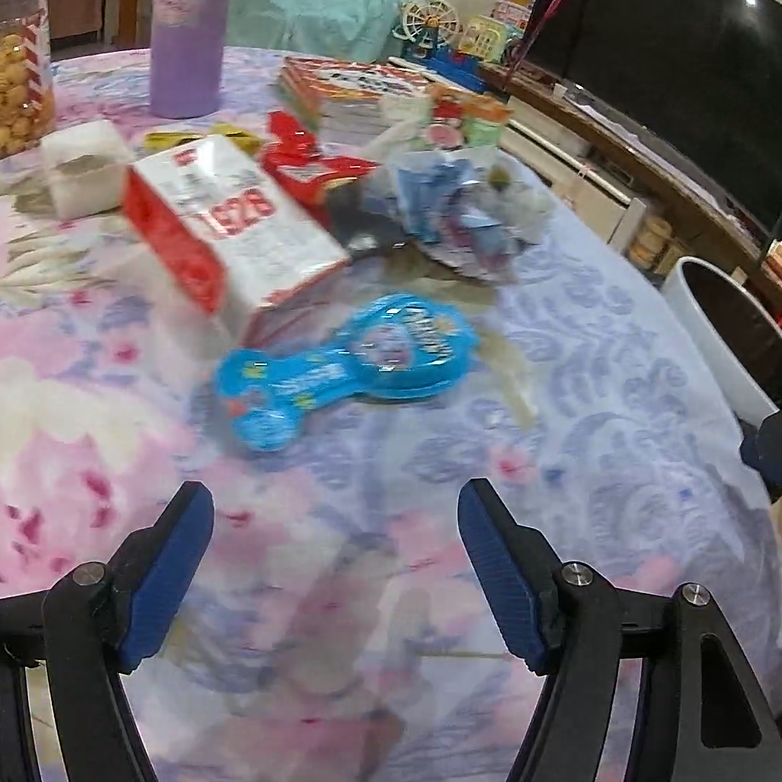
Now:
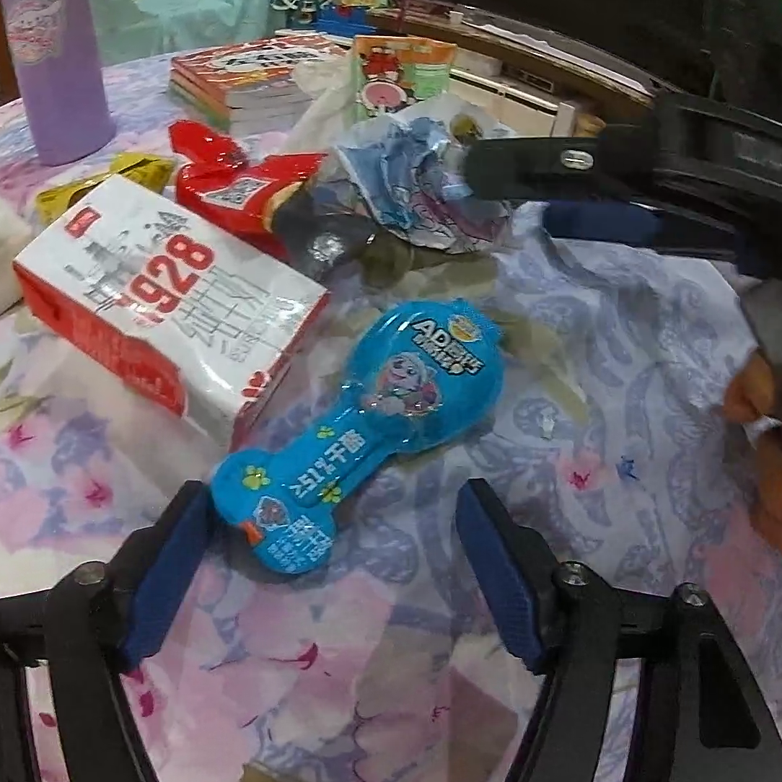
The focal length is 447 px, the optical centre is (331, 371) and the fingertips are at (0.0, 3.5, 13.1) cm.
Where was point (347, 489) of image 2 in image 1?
[317, 403]
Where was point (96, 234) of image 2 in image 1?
[194, 169]
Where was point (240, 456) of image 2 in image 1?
[247, 353]
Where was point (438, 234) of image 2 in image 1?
[453, 255]
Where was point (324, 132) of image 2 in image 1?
[389, 154]
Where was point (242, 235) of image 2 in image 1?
[300, 202]
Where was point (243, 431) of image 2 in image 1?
[255, 337]
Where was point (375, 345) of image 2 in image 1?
[374, 313]
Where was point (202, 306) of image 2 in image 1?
[256, 238]
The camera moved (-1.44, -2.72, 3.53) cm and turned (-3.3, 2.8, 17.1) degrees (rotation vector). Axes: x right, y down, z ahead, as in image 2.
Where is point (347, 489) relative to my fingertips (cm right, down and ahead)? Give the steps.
Match in image 1: (317, 403)
Lens distortion: small
Corrected for the turn = (317, 403) rotated by (3.3, -2.8, -17.1) degrees = (302, 384)
Shift in y = 384 − 489 = -105 px
Pixels from centre = 384 − 371 = 13 px
Depth = (focal length × move down − pixels from centre × move ahead) / shift = (447 × (-2.72) − 13 × 3.53) / (-105) = (-1215.84 − 45.89) / (-105) = -1261.73 / (-105) = 12.0 cm
Right of the camera = (x − centre x) × depth / focal length = (347 − 331) × 12.0 / 447 = 0.4 cm
Down from the camera = (y − centre y) × depth / focal length = (489 − 371) × 12.0 / 447 = 3.2 cm
From the fingertips = (right, down, depth) − fingertips = (0.4, 3.2, 12.0) − (0.0, 3.5, 13.1) = (0.4, -0.3, -1.1) cm
Would the fingertips close on that exact spot? yes
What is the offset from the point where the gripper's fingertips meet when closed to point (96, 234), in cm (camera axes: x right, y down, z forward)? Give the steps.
Match in image 1: (194, 169)
Lens distortion: too large to triangulate
Estimated depth ≈ 11.4 cm
Right of the camera ≈ -6.9 cm
Down from the camera ≈ -4.0 cm
From the fingertips = (right, down, depth) − fingertips = (-6.9, -4.0, 11.4) − (0.0, 3.5, 13.1) = (-6.9, -7.5, -1.7) cm
Would the fingertips close on that exact spot? no
